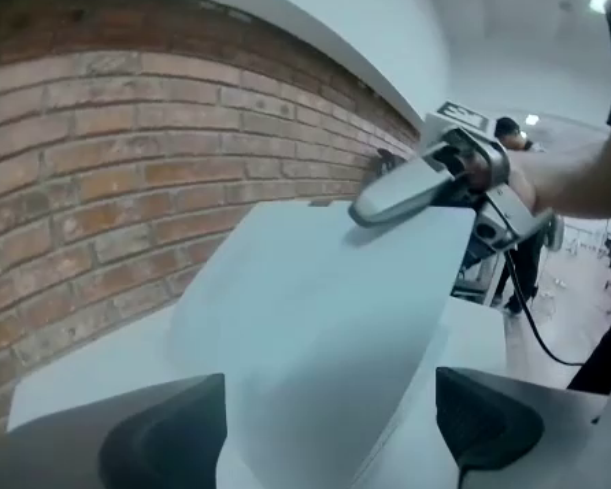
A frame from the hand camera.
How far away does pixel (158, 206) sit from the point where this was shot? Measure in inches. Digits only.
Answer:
15.2
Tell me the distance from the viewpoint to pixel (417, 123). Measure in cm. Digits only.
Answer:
119.7
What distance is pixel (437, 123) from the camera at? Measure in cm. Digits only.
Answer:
15.2
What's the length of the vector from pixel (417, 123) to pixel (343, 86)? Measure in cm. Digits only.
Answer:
78.3
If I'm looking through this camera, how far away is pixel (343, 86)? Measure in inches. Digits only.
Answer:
28.6
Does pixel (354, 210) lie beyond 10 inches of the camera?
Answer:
No.
